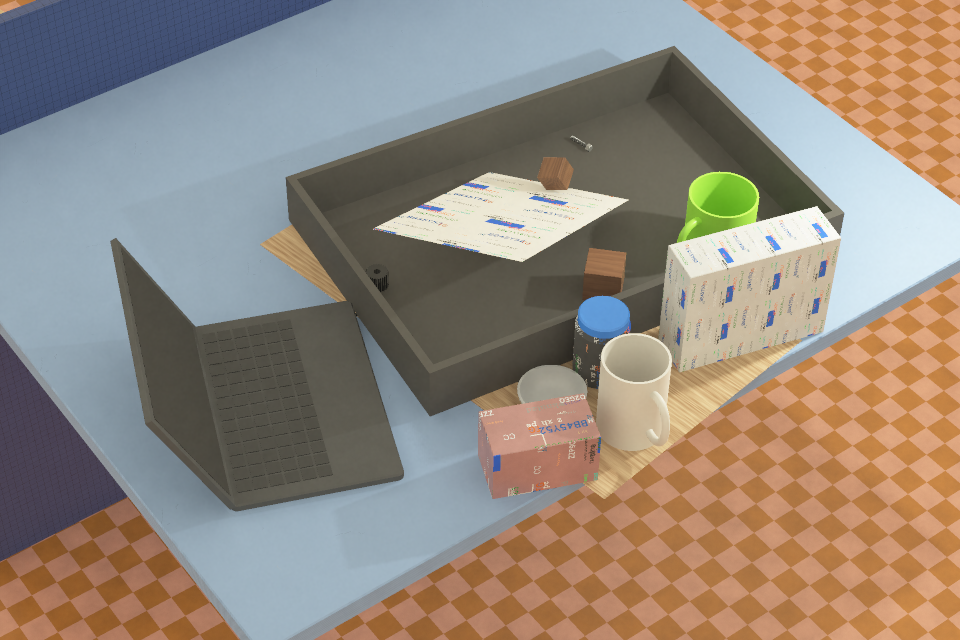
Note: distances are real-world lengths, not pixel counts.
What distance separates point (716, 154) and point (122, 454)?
0.93 metres

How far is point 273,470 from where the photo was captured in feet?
7.49

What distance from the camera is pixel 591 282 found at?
248.1 centimetres

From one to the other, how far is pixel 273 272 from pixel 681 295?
0.54 meters

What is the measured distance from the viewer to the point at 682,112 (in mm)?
2777

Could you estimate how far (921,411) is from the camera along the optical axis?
3.52m

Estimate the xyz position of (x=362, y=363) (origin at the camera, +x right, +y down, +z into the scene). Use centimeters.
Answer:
(-14.4, 5.3, 240.9)

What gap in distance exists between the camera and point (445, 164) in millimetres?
2676

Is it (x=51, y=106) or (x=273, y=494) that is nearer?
(x=273, y=494)

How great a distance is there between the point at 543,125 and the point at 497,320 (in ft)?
1.21

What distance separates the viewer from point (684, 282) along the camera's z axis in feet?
7.64

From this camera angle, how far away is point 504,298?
2.51 m

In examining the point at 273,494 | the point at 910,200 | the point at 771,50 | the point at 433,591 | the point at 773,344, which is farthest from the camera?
the point at 771,50

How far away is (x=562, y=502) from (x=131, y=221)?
1.06 meters

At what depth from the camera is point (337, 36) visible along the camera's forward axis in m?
2.90

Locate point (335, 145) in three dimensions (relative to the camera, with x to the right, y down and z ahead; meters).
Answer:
(-0.199, -0.241, 2.722)

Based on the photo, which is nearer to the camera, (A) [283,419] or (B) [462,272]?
(A) [283,419]

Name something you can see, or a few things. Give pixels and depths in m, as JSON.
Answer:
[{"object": "gear", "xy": [378, 276], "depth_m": 2.498}, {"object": "mug", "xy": [634, 392], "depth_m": 2.258}]
